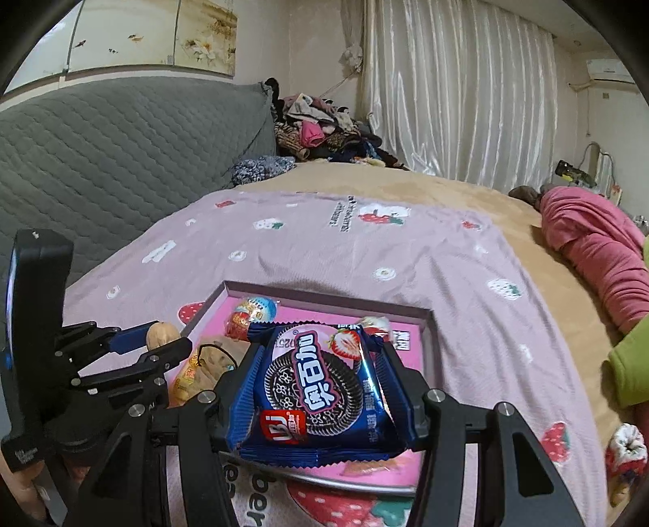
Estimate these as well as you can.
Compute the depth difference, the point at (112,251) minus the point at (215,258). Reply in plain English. Behind the point at (215,258), at a greater camera distance, sits the point at (112,251), by 0.079m.
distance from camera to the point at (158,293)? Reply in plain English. The camera is separated from the point at (158,293) by 0.374m.
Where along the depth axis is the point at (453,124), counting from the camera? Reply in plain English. The point at (453,124) lies at roughly 1.772m from the camera.
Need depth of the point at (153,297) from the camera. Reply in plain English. The range from the camera to the point at (153,297) is 0.366m.
